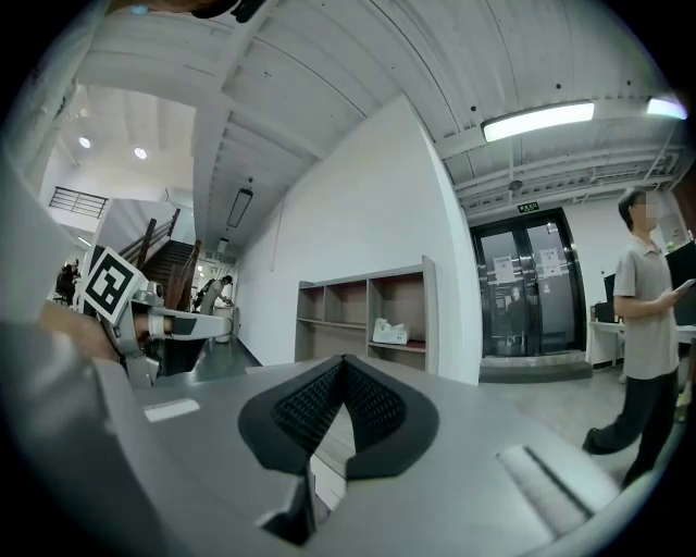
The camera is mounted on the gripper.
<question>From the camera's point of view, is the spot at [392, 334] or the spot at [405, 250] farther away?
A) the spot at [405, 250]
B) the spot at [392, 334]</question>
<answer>A</answer>
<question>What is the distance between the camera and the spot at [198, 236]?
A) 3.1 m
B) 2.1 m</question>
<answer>A</answer>
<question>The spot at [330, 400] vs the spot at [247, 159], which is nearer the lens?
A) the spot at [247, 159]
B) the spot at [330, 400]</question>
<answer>B</answer>
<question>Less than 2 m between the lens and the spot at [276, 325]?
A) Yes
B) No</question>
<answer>A</answer>
